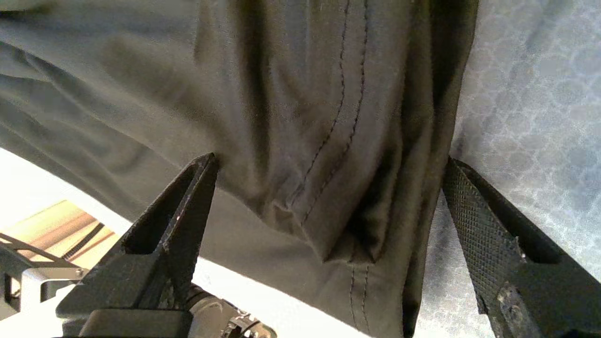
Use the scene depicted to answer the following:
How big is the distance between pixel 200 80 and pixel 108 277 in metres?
0.072

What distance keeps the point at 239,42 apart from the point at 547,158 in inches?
3.93

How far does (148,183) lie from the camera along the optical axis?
17.0 cm

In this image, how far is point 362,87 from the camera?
85 millimetres

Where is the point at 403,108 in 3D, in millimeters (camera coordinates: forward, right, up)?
(87, 29, 18)

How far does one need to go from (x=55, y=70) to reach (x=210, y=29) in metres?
0.094

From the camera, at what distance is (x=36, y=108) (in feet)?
0.586

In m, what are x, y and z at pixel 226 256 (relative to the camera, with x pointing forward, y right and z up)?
(0.176, -0.044, -0.050)

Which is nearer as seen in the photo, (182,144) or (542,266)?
(542,266)

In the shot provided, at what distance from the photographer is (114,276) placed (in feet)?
0.218

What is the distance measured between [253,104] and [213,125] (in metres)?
0.022

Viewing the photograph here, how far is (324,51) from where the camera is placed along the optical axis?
0.086 m

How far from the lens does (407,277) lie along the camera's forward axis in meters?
0.115

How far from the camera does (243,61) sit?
0.096 m

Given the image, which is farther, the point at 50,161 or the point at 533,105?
the point at 50,161

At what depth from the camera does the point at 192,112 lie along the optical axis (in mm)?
117

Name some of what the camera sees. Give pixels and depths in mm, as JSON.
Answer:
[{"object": "stitched hem", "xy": [337, 140], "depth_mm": 97}]

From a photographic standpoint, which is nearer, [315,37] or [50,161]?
[315,37]
